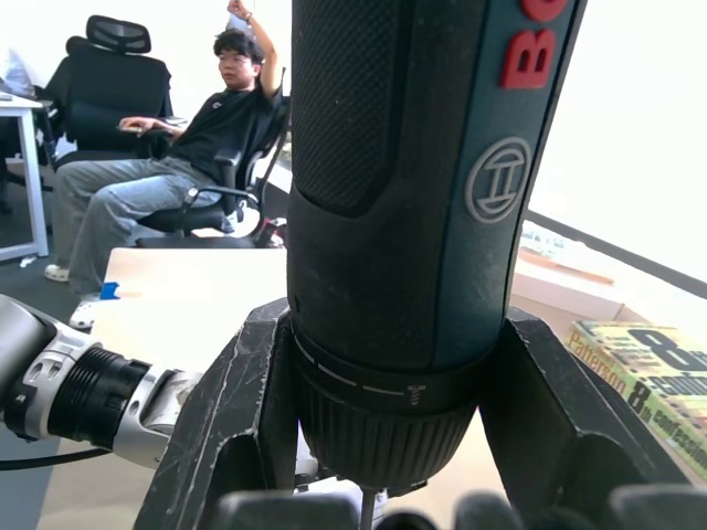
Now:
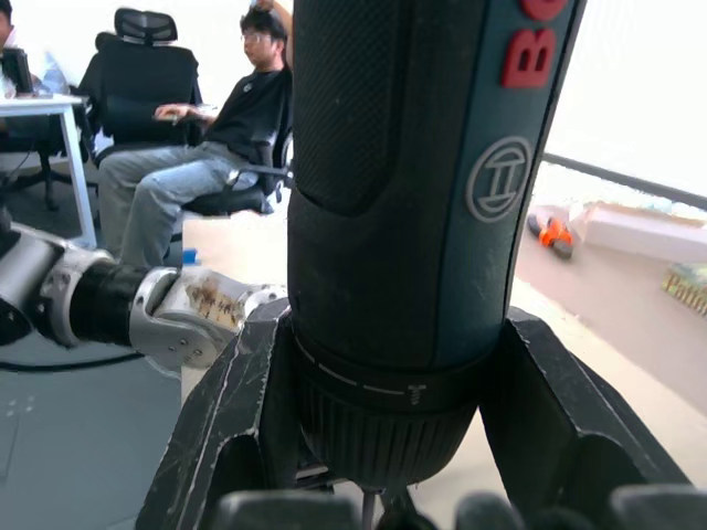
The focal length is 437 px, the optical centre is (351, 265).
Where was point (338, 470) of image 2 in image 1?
on the gripper
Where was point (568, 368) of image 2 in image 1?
on the gripper
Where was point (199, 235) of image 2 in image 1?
[125, 266]
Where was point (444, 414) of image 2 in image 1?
on the gripper
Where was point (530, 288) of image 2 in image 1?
hidden
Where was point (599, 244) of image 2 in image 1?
[519, 294]
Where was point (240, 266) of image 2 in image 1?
[158, 302]
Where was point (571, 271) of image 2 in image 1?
hidden
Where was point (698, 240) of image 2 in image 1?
[606, 297]
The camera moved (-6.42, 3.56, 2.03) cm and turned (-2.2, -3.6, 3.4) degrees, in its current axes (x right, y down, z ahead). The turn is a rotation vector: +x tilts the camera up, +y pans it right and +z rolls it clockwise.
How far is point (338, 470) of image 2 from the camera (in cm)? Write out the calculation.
In image 1: it moves with the camera, so can't triangulate
Depth by eye ≈ 8.7 cm
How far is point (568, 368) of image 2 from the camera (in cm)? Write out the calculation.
In image 1: it moves with the camera, so can't triangulate
Depth by eye ≈ 6.6 cm
